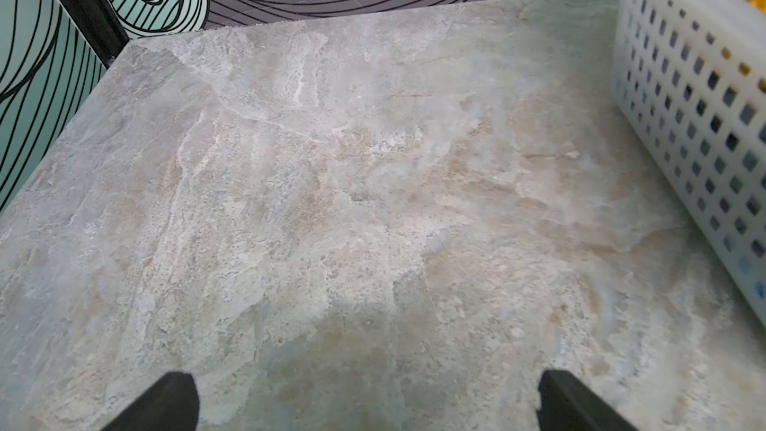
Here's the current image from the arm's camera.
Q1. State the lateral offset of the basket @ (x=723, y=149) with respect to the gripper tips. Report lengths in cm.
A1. right by 14.7 centimetres

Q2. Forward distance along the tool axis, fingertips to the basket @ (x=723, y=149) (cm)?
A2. 7.4 centimetres

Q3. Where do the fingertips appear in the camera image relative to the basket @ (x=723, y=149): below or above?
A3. below

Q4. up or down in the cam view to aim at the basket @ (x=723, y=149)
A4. up

